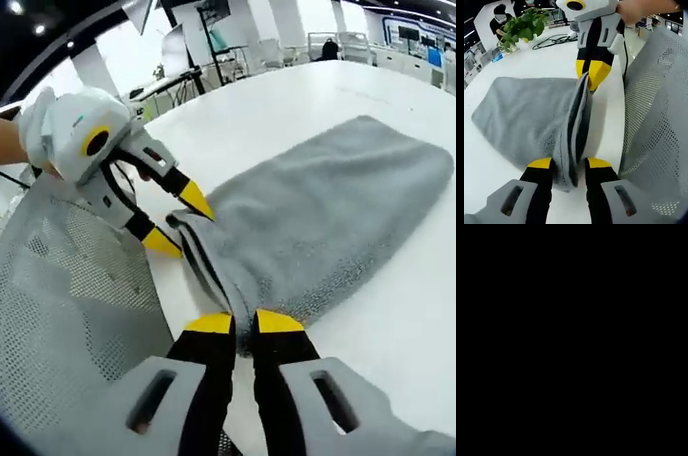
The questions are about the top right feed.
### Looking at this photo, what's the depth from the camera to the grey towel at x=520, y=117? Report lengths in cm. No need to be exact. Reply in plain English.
The grey towel at x=520, y=117 is at a depth of 16 centimeters.

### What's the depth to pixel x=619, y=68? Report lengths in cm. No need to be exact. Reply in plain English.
Measured from the camera, pixel x=619, y=68 is 24 centimeters away.

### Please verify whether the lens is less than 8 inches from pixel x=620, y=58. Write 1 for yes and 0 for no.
0

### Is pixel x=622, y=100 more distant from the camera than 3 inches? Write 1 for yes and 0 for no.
1

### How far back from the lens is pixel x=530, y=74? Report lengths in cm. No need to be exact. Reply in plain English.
The distance between the lens and pixel x=530, y=74 is 27 centimeters.

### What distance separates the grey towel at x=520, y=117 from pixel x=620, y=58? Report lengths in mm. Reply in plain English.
The direct distance between the grey towel at x=520, y=117 and pixel x=620, y=58 works out to 334 millimeters.

